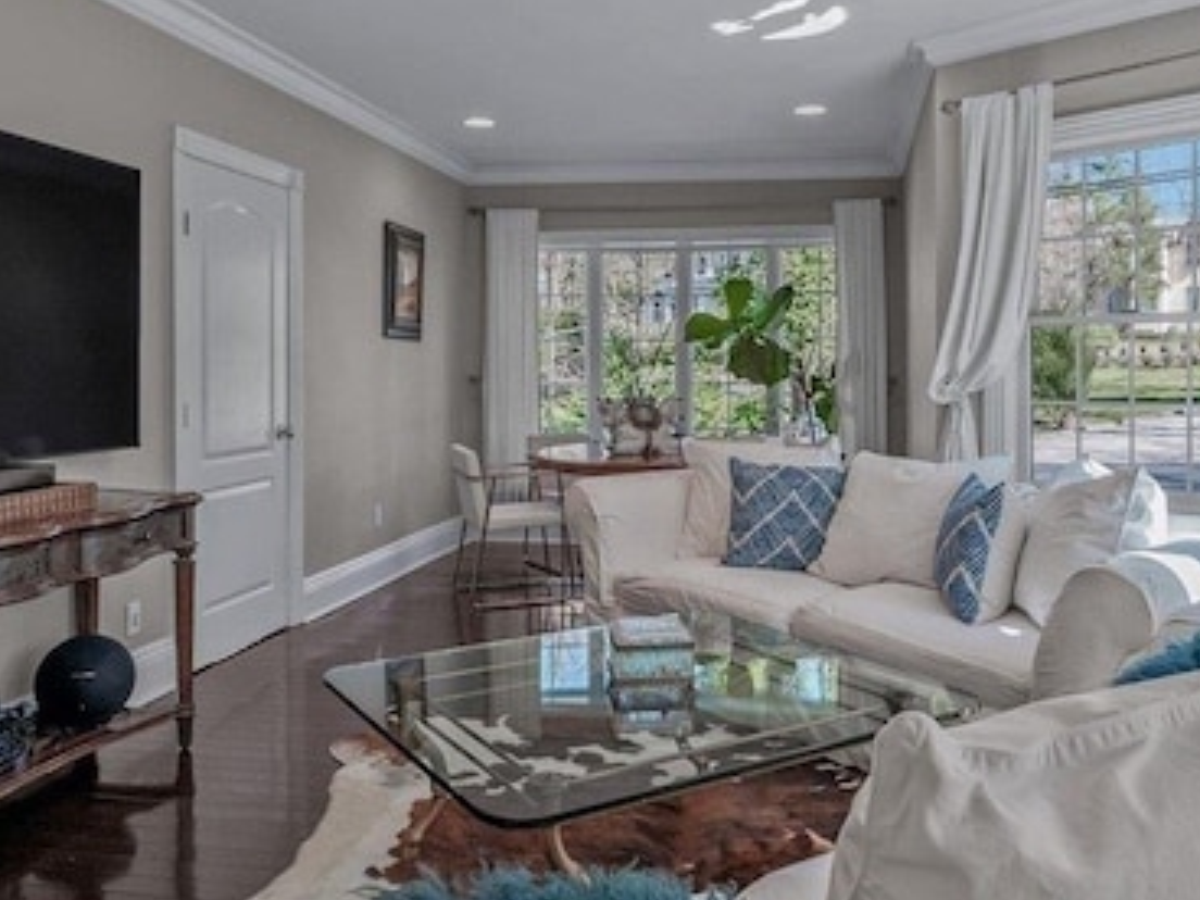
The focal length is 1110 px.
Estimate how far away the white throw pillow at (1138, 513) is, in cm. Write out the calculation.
Edges: (1073, 461), (1165, 541)
True size ≈ 34.8 cm
Size in pixels = √((1165 - 1073)² + (541 - 461)²) = 122 px
Depth = focal length · true size / size in pixels = 1110 · 34.8 / 122 = 316.6 cm
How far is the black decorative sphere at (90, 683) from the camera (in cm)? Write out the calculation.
Edges: (33, 682), (136, 682)
True size ≈ 28.6 cm
Size in pixels = 136 - 33 = 103 px
Depth = focal length · true size / size in pixels = 1110 · 28.6 / 103 = 308.2 cm
